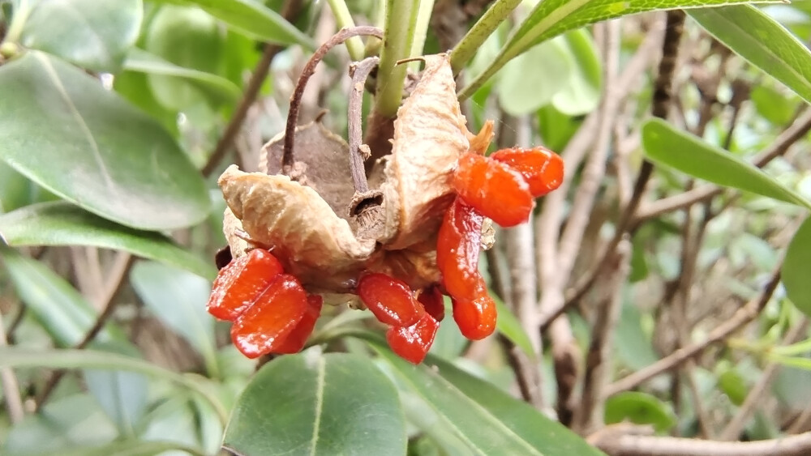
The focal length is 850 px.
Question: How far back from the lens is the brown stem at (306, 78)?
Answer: Close to 6.2 centimetres.

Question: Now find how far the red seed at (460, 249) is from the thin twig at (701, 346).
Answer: I get 6.4 centimetres.

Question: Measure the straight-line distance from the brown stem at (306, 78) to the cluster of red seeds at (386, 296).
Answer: About 1.7 centimetres.

